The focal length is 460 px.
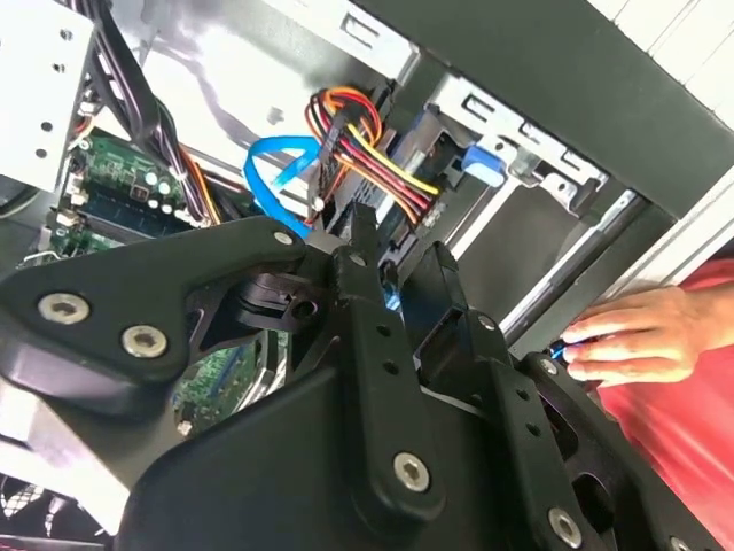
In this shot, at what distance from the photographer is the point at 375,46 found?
138mm

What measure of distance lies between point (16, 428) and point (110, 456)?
0.02 metres

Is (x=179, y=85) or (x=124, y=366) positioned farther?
(x=179, y=85)

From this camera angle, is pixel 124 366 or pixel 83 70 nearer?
pixel 124 366

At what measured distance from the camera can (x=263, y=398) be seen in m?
0.07

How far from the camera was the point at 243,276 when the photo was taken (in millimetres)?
95

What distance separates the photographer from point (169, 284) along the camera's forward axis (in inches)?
3.06

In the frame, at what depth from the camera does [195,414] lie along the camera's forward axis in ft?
1.44

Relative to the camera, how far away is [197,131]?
1.017ft

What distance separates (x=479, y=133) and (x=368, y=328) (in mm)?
101

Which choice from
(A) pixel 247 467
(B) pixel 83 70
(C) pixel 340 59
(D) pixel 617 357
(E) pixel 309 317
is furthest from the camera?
(D) pixel 617 357

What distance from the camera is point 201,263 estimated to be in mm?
86

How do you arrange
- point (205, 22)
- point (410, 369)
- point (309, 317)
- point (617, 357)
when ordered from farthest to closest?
point (617, 357)
point (205, 22)
point (309, 317)
point (410, 369)

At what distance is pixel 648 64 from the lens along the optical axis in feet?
0.48

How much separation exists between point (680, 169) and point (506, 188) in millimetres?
64

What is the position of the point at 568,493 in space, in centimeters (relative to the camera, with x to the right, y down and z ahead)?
(3.3, 3.5, 7.2)

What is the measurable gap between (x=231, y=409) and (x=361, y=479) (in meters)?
0.33

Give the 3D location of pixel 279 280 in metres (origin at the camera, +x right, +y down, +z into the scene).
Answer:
(-0.019, 0.002, 0.103)

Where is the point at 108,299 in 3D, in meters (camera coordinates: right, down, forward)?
(-0.039, 0.004, 0.069)

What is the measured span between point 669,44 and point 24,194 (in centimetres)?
45.6

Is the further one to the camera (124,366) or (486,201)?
(486,201)

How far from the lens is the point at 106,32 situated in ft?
0.52

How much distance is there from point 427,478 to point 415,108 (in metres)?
0.12
